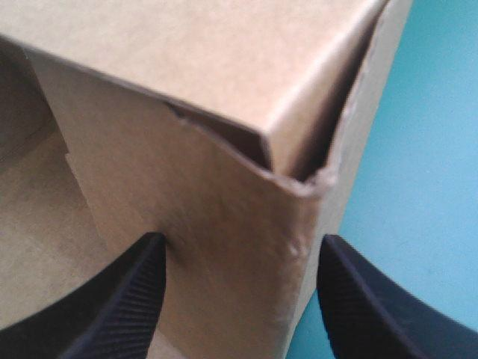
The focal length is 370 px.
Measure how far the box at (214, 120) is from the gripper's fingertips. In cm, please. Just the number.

6.3

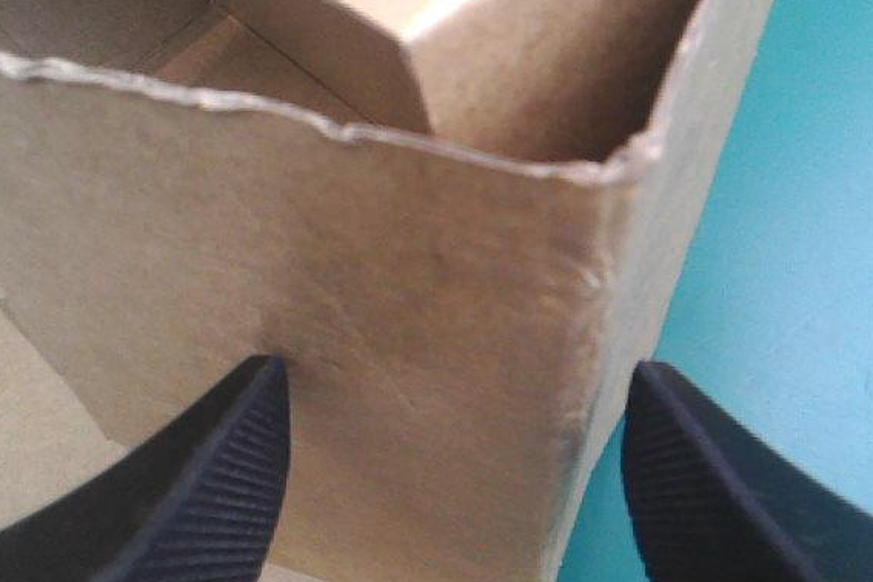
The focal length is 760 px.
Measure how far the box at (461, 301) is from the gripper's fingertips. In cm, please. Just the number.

3.3

